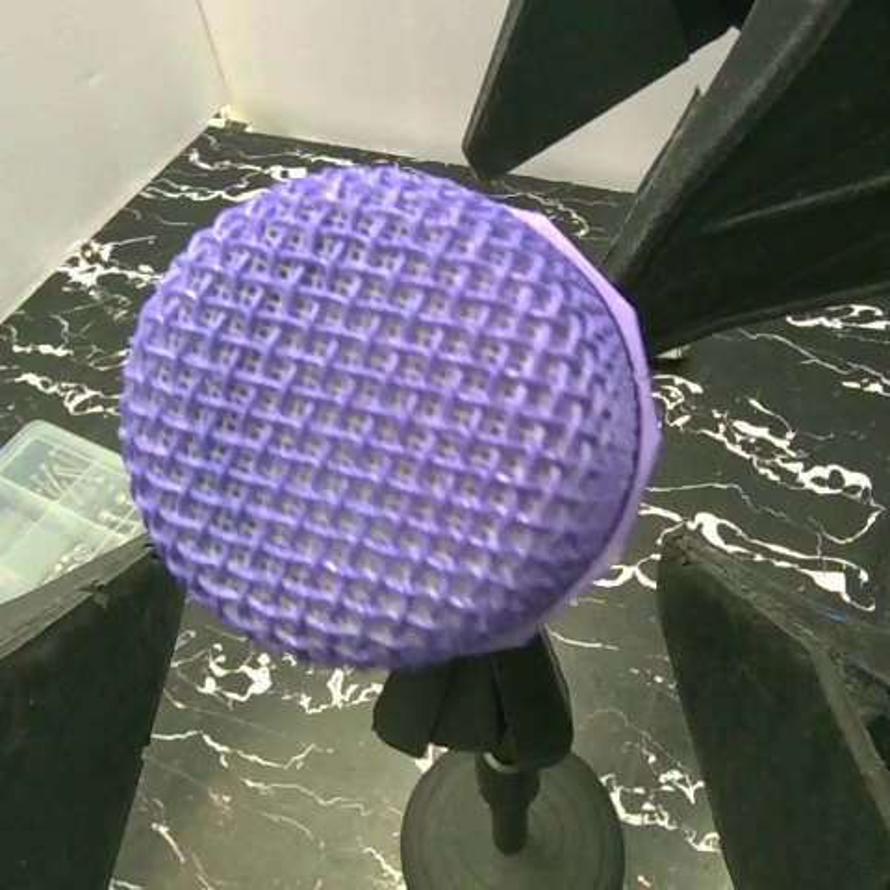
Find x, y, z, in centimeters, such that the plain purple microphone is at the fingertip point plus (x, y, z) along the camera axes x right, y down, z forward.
(-0.1, -2.0, -8.7)
